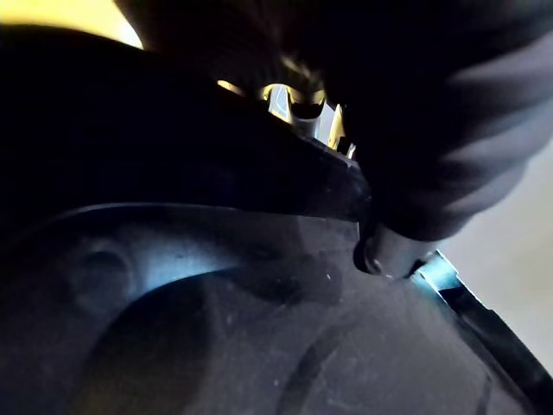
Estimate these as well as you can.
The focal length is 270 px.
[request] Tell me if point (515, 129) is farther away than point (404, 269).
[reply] No
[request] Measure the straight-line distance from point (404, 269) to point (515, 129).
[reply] 6.6 cm
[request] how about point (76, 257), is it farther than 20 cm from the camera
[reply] No
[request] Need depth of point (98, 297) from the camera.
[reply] 9.1 cm
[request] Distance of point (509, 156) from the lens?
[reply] 9.0 cm
